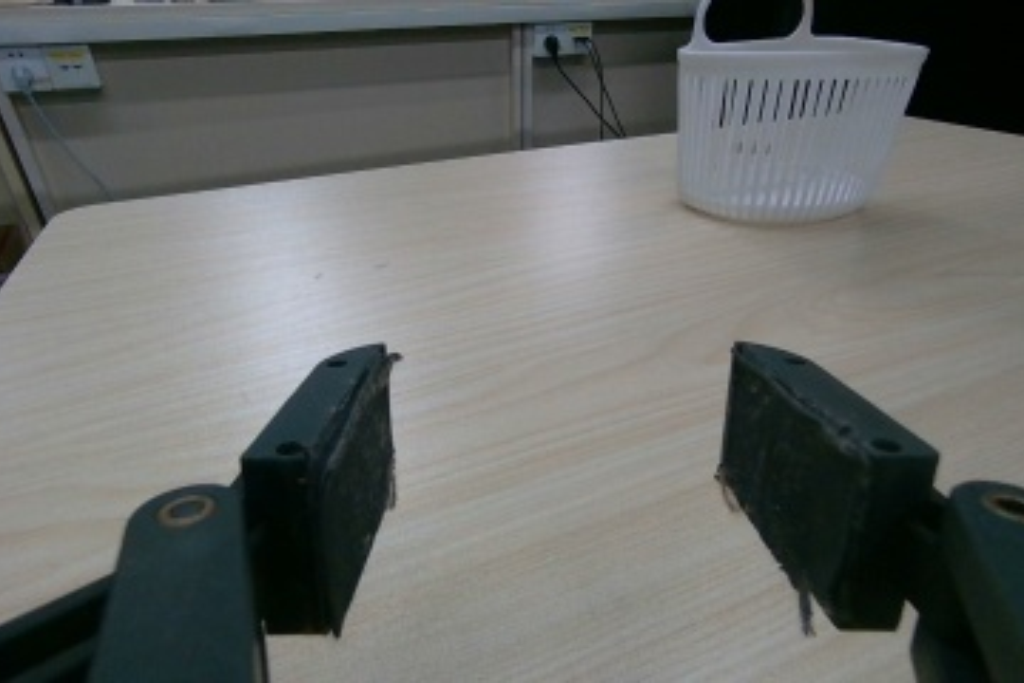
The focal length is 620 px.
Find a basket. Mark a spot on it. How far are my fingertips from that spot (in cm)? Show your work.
Where the fingertips would meet: pixel (564, 382), depth: about 11.4 cm
Basket: pixel (797, 129), depth: about 35.4 cm
Forward = object depth - fingertip depth = 35.4 - 11.4 = 24.0 cm
Right of the fingertips: about 15.5 cm
Down from the fingertips: about -13.0 cm
Straight-line distance = sqrt(forward^2 + right^2 + down^2) = sqrt(24.0^2 + 15.5^2 + (-13.0)^2) = 31.4 cm
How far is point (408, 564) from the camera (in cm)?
17.1
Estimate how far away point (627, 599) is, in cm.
16.1
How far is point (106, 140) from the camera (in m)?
1.35
